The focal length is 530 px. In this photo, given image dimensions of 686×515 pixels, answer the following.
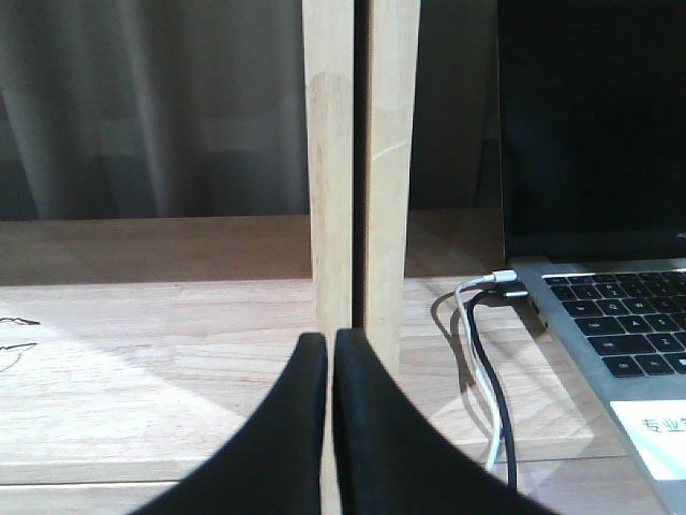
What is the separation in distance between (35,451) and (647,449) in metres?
0.326

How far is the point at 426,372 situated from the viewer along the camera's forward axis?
0.345m

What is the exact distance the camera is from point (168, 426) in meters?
0.305

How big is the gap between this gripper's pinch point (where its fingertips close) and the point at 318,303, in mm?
122

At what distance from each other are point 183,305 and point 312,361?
332 millimetres

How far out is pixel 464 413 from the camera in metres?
0.315

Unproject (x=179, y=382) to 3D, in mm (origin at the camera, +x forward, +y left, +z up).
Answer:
(336, 96, -93)

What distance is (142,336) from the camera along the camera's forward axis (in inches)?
14.84

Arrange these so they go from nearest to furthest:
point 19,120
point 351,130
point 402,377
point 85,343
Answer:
point 351,130
point 402,377
point 85,343
point 19,120

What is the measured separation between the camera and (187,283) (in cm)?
43.8

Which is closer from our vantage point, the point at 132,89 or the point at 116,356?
the point at 116,356

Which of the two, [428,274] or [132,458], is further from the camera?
[428,274]

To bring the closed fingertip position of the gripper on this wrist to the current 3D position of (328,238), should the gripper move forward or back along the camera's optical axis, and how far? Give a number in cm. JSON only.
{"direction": "forward", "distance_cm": 10.9}

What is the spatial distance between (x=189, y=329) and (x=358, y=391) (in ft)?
1.035

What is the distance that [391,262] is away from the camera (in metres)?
0.242

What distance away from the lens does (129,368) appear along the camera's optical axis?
34.8 centimetres

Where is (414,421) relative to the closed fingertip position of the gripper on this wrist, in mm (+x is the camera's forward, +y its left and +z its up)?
(-40, -12, 2)

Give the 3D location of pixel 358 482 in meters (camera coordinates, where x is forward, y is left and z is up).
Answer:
(0.066, -0.003, -0.030)

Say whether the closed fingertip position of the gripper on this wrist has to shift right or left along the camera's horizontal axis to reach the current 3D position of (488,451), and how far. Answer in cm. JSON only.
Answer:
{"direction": "right", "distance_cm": 8.7}

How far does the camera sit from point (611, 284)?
40.5 cm

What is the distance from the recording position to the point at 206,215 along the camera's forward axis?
0.637 metres

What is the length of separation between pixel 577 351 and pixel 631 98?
0.223 m

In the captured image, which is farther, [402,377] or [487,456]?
[402,377]

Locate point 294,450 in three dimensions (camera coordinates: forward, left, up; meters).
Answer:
(0.072, 0.005, -0.029)

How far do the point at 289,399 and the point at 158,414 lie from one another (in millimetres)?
259

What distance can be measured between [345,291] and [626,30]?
0.345 m

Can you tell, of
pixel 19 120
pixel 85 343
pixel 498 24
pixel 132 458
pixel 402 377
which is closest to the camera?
pixel 132 458
